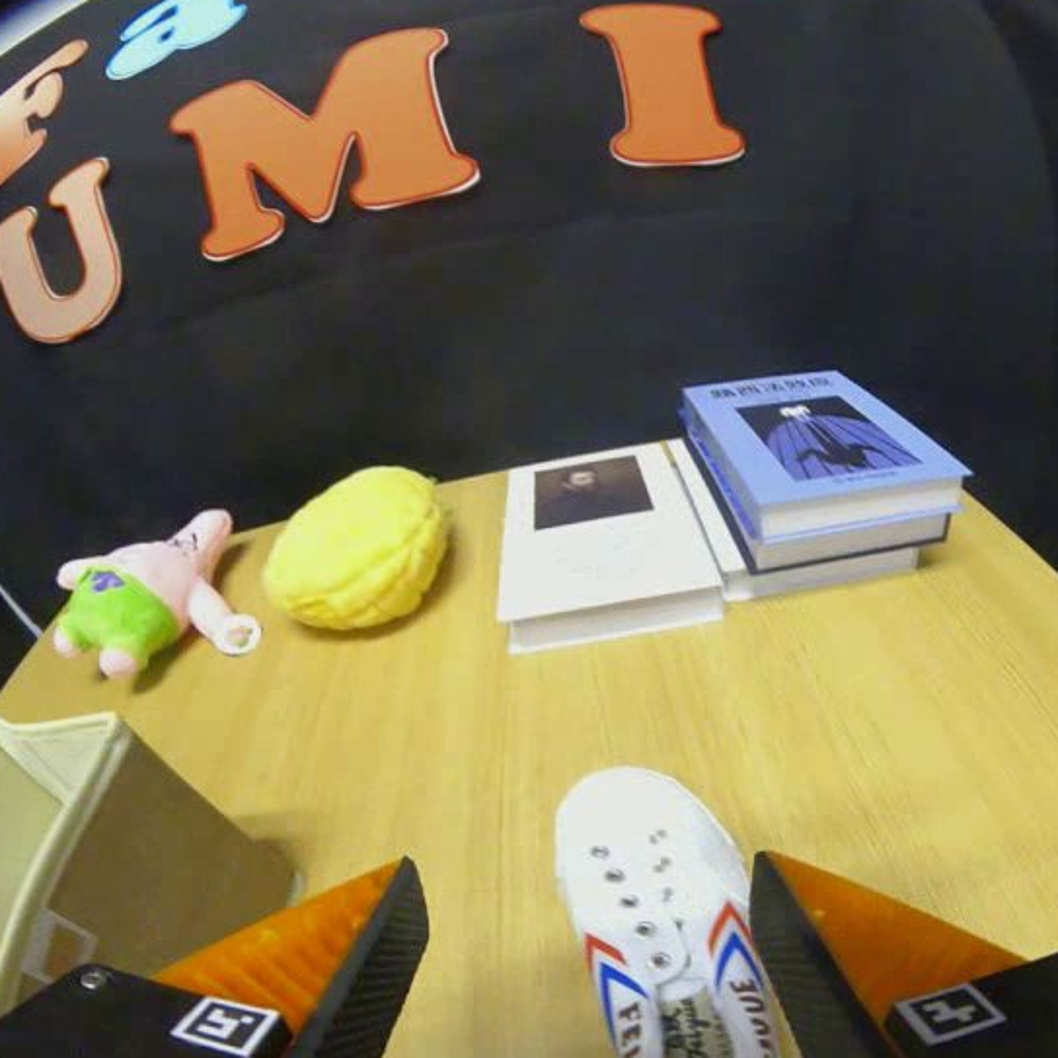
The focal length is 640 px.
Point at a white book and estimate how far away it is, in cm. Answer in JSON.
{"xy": [606, 564], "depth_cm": 46.5}
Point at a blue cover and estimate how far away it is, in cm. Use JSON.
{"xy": [805, 437], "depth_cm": 44.7}
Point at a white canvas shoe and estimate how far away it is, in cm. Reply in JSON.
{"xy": [649, 856], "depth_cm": 25.6}
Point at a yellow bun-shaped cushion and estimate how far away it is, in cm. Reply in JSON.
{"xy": [355, 558], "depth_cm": 46.0}
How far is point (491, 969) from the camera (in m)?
0.258
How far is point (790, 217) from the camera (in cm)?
58.7
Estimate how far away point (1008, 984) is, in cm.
6.3
